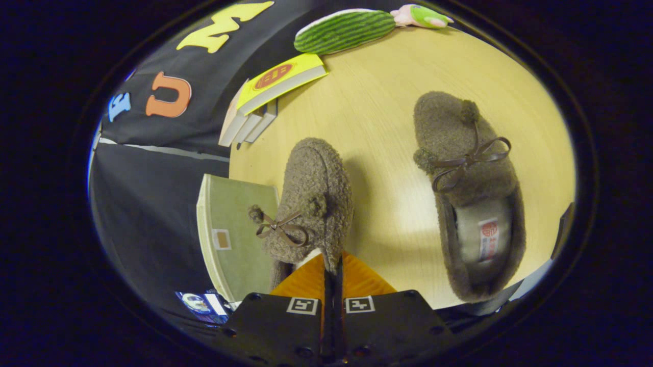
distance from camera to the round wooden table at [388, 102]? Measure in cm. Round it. About 22 cm.
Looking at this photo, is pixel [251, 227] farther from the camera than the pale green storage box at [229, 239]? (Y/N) Y
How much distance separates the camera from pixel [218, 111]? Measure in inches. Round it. Approximately 25 in.
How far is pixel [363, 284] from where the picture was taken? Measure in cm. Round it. Its depth is about 9 cm.
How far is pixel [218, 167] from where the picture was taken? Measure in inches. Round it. That's 37 in.
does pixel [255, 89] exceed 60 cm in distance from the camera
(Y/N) N
